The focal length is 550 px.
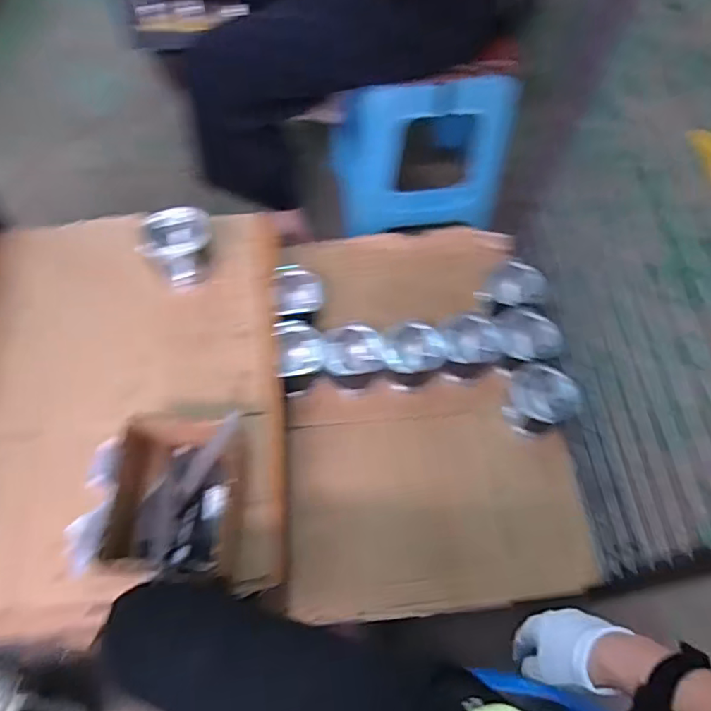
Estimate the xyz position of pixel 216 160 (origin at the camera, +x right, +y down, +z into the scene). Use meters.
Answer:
(-0.312, -0.436, 1.231)

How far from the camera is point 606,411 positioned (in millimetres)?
795

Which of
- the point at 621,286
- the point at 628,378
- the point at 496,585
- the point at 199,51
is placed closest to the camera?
the point at 628,378

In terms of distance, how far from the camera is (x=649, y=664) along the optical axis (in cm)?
43.8

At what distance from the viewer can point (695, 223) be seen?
1.61 m

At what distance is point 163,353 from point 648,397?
705 mm

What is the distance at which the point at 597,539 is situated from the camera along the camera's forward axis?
0.84 meters

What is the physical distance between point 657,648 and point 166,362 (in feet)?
2.40

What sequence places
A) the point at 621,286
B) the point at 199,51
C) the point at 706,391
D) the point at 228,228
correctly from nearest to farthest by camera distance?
the point at 706,391, the point at 228,228, the point at 199,51, the point at 621,286

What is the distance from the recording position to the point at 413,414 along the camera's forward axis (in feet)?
3.10

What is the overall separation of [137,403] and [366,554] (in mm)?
424

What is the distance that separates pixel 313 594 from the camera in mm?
823

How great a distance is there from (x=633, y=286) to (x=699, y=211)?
0.53 meters

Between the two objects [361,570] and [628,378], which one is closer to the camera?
[628,378]

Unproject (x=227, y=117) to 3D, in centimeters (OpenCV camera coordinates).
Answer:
(-27.2, -50.6, 116.9)

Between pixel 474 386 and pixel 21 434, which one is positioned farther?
pixel 474 386

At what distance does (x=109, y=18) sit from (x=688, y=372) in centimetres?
151.9

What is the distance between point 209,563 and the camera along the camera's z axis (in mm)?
648

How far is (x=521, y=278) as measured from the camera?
1.02 m

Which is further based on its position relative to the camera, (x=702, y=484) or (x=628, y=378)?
(x=628, y=378)

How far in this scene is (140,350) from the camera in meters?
0.88

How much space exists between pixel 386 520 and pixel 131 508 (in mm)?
382

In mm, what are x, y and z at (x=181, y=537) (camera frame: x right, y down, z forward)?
(-212, 223, 670)
